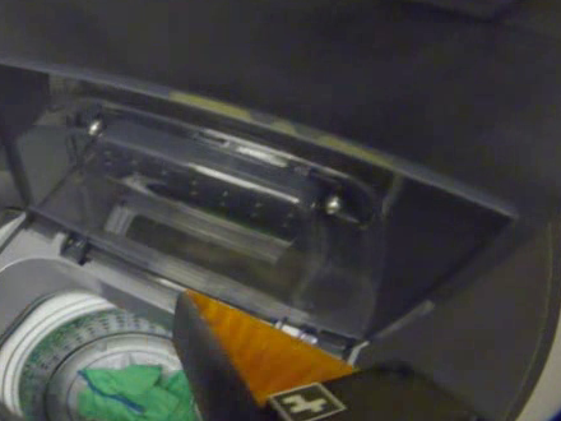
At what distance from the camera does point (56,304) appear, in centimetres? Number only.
40.9
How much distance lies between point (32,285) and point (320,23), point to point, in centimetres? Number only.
47.9
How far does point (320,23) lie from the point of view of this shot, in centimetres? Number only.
45.2
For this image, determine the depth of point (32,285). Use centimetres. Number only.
37.9
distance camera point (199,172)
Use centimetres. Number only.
23.3
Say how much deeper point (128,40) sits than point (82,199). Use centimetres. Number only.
19.5
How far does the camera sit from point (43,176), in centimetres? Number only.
29.7
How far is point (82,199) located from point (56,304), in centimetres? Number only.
19.1
